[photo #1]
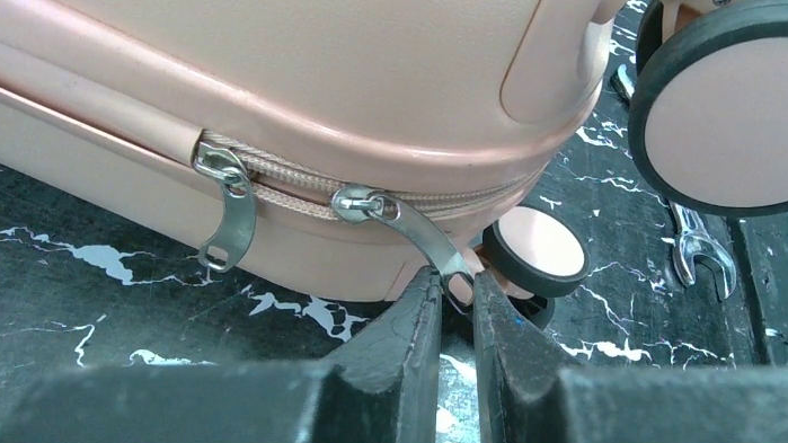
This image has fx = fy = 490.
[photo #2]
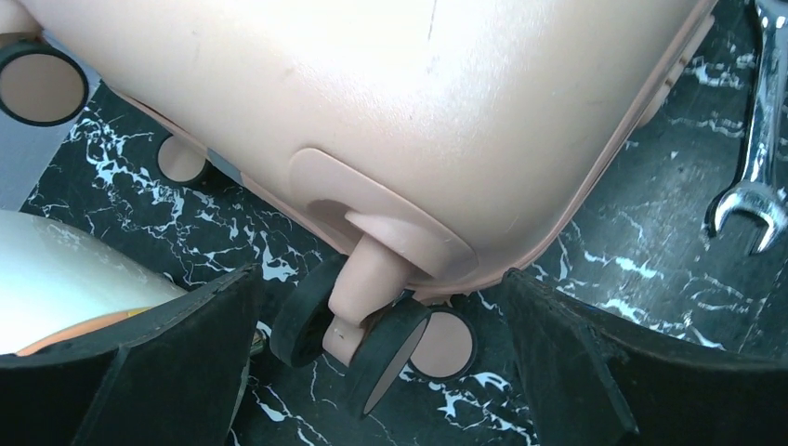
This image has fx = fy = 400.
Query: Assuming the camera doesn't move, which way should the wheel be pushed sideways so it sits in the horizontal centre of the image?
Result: right
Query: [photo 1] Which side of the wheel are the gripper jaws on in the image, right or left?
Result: left
